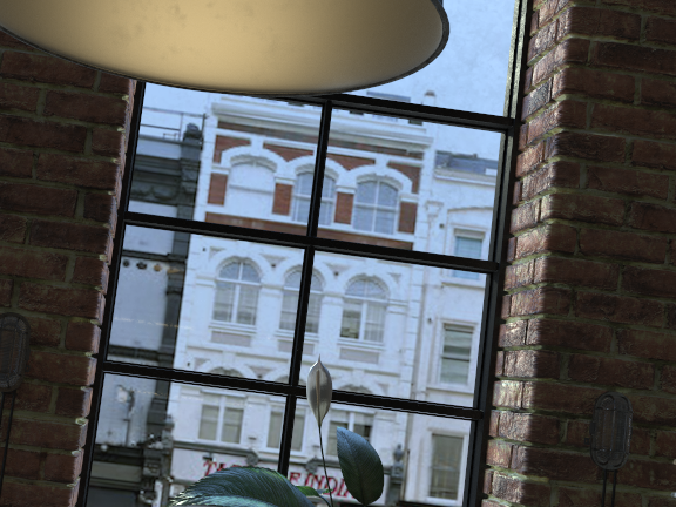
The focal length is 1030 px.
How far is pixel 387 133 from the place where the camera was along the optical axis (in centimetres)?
247

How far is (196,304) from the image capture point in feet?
7.66

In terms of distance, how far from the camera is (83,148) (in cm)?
204

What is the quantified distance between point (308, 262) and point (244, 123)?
1.17 feet

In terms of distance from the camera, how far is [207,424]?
2307 mm

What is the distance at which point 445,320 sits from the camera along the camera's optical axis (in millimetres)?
2436

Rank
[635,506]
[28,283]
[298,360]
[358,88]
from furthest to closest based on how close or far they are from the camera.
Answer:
[298,360] > [635,506] > [28,283] > [358,88]

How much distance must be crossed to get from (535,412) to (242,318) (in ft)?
2.19

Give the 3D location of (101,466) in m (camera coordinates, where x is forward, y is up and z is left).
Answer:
(2.25, -0.48, 0.52)

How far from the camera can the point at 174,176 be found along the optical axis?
7.75ft

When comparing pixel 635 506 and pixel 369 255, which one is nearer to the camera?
pixel 635 506

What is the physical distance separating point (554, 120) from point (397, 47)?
1.10 m

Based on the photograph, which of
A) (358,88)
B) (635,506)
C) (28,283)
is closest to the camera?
(358,88)

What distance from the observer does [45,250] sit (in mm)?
2015

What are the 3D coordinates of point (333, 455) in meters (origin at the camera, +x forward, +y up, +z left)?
(2.35, -0.46, 0.01)

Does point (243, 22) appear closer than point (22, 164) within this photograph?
Yes

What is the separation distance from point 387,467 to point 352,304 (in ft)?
1.24

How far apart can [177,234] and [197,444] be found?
0.48m

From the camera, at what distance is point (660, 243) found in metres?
2.24

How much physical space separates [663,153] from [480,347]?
578 millimetres

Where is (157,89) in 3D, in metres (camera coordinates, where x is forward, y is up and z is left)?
(2.38, 0.38, 0.42)

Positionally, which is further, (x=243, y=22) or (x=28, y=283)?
(x=28, y=283)

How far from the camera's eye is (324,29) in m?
1.33
